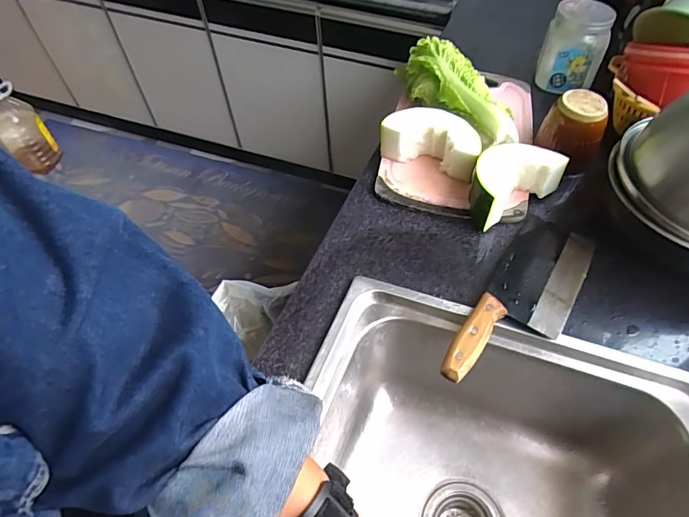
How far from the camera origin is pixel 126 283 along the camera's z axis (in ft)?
0.92

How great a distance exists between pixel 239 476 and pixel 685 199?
0.57 metres

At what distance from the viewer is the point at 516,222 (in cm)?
63.5

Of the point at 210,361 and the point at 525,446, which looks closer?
the point at 210,361

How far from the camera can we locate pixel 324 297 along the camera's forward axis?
57.5 centimetres

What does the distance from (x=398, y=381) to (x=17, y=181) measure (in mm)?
561

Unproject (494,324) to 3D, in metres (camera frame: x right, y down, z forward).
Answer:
(0.182, 0.081, 0.528)

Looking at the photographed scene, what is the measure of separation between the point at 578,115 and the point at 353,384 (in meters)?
0.51

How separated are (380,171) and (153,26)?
1208mm

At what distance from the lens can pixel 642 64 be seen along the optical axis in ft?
2.15

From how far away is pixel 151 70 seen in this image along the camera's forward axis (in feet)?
5.59

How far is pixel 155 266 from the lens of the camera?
0.959 feet

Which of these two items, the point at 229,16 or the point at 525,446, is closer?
the point at 525,446

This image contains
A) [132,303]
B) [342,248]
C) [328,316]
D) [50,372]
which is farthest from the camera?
[342,248]

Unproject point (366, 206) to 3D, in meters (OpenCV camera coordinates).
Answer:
(0.034, -0.077, 0.669)

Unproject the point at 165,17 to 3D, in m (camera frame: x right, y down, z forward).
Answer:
(-0.545, -0.745, 1.452)

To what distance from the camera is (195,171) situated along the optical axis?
1.92 meters

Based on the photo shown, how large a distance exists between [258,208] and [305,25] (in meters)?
0.69

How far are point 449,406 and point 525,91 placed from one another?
0.60 m

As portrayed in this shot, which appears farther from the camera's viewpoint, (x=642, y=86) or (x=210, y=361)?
(x=642, y=86)

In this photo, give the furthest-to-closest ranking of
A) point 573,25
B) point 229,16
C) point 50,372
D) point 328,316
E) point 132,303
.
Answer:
point 229,16, point 573,25, point 328,316, point 132,303, point 50,372

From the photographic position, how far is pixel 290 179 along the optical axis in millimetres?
1870

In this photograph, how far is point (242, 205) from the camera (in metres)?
1.77
